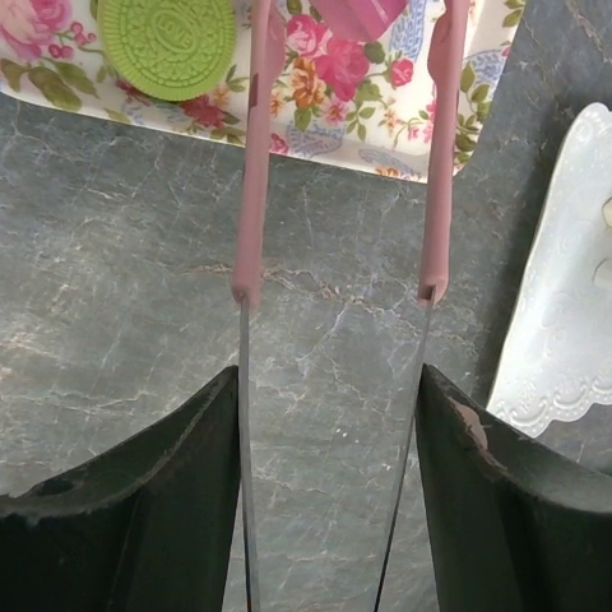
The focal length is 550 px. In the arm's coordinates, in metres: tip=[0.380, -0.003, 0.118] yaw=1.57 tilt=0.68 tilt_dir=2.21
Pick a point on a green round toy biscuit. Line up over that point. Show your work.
Green round toy biscuit: pixel (167, 37)
Spot straight below the gripper: (189, 251)
Offset right in the picture ≈ -0.002 m
Offset up in the picture ≈ 0.080 m
Picture right, in the arm's axes = (cos(yaw), sin(yaw)) = (cos(1.57), sin(1.57)) = (0.001, 1.000)
Picture up, in the arm's axes = (-sin(yaw), cos(yaw)) = (-1.000, 0.001)
Move = offset right · picture right + offset up · picture up = -0.002 · (0.001, 1.000) + 0.080 · (-1.000, 0.001) = (-0.080, -0.002) m
Target = tip + move = (0.380, -0.003) + (-0.080, -0.002) = (0.300, -0.005) m
Length of the move = √((-0.080)² + (-0.002)²) = 0.080 m
Lined up before the move (within 0.02 m)? 0.080 ≥ 0.02, so no
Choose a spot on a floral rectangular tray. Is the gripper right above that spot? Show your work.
Floral rectangular tray: pixel (352, 94)
Spot straight below the gripper: (189, 251)
Offset right in the picture ≈ 0.076 m
Offset up in the picture ≈ 0.056 m
Picture right, in the arm's axes = (cos(yaw), sin(yaw)) = (cos(1.57), sin(1.57)) = (0.001, 1.000)
Picture up, in the arm's axes = (-sin(yaw), cos(yaw)) = (-1.000, 0.001)
Move = offset right · picture right + offset up · picture up = 0.076 · (0.001, 1.000) + 0.056 · (-1.000, 0.001) = (-0.056, 0.076) m
Target = tip + move = (0.380, -0.003) + (-0.056, 0.076) = (0.324, 0.073) m
Length of the move = √((-0.056)² + 0.076²) = 0.094 m
Lined up (within 0.02 m)? 0.094 ≥ 0.02, so no
